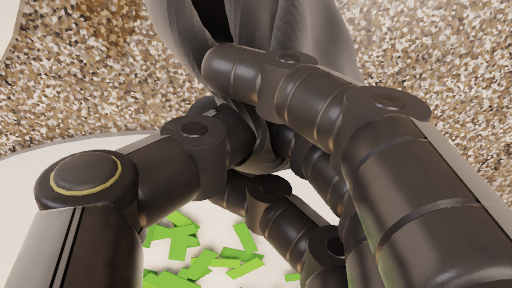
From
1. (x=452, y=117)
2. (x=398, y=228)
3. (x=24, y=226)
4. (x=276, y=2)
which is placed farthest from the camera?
(x=24, y=226)

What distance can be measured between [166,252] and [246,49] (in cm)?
50.7

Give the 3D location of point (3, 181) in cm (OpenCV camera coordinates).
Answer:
(-35.5, 5.3, 46.7)

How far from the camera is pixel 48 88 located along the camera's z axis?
415mm

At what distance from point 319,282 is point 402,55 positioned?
0.367 meters

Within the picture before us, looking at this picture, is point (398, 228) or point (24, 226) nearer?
point (398, 228)

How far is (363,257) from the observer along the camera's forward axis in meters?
0.090

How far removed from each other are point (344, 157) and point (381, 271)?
31 millimetres

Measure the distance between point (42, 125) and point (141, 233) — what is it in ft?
1.370

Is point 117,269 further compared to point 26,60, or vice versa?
point 26,60

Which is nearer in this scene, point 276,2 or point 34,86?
point 276,2

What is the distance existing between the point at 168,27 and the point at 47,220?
0.104 m

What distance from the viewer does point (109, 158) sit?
0.102 metres

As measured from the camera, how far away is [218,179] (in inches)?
5.19

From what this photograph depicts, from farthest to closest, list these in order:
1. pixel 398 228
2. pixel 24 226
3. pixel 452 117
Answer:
1. pixel 24 226
2. pixel 452 117
3. pixel 398 228

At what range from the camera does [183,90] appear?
42.3 centimetres

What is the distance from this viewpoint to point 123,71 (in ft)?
1.332

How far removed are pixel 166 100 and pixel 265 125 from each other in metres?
0.318

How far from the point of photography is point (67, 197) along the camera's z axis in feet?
0.299

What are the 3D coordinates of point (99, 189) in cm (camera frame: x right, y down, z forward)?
(-4.4, 1.3, 9.4)

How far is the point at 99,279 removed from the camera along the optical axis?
7.3 centimetres

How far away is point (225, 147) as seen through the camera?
0.129m

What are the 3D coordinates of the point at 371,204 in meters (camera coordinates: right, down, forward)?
(0.024, 0.013, 0.069)
